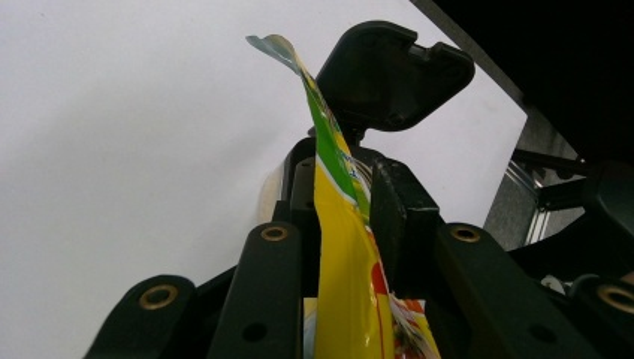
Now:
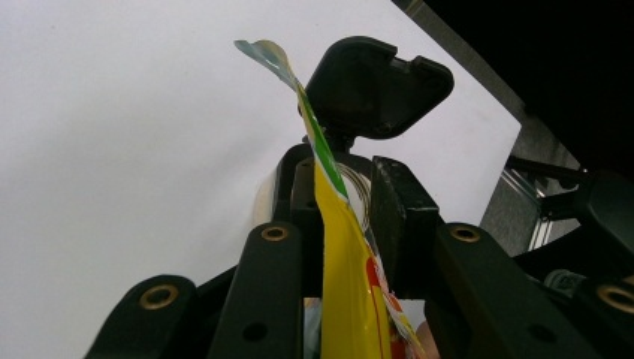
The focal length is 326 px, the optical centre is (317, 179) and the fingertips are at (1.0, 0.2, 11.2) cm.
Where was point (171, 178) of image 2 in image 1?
[172, 174]
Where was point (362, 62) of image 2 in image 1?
[378, 49]
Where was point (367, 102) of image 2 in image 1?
[377, 93]
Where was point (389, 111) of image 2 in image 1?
[402, 102]
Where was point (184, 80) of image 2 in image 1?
[184, 70]
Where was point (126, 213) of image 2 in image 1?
[125, 211]
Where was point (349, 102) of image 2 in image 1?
[360, 92]
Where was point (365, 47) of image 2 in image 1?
[384, 32]
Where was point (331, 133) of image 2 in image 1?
[341, 125]
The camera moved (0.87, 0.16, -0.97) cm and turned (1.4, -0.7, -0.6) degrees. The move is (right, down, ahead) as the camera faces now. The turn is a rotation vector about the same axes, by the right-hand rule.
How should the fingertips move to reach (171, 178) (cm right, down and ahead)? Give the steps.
In image 1: (172, 174)
Lens distortion: small
Corrected for the turn = (172, 174) rotated by (-1.4, 0.7, 0.6) degrees = (177, 180)
Disparity in x = 177 - 171 = 6 px, too small to triangulate
Estimated depth ≈ 25.6 cm
Right of the camera = (x - centre x) * depth / focal length = (171 - 317) * 25.6 / 326 = -11.5 cm
Down from the camera = (y - centre y) * depth / focal length = (178 - 179) * 25.6 / 326 = -0.1 cm
From the fingertips = (right, down, depth) - fingertips = (-11.5, -0.1, 25.6) - (1.0, 0.2, 11.2) = (-12.5, -0.3, 14.4) cm
Would the fingertips close on that exact spot? no
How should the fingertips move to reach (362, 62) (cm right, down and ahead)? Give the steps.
In image 1: (378, 49)
Lens distortion: small
Corrected for the turn = (378, 49) rotated by (-1.4, 0.7, 0.6) degrees = (383, 59)
Disparity in x = 383 - 362 = 21 px
Pixels from centre = 383 - 317 = 66 px
Depth = (focal length * move right - pixels from centre * move ahead) / disparity = (326 * 0.87 - 66 * (-0.97)) / 21 = (283.62 - (-64.02)) / 21 = 347.64 / 21 = 16.6 cm
Right of the camera = (x - centre x) * depth / focal length = (362 - 317) * 16.6 / 326 = 2.3 cm
Down from the camera = (y - centre y) * depth / focal length = (62 - 179) * 16.6 / 326 = -6.0 cm
From the fingertips = (right, down, depth) - fingertips = (2.3, -6.0, 16.6) - (1.0, 0.2, 11.2) = (1.3, -6.2, 5.4) cm
Would the fingertips close on that exact spot? no
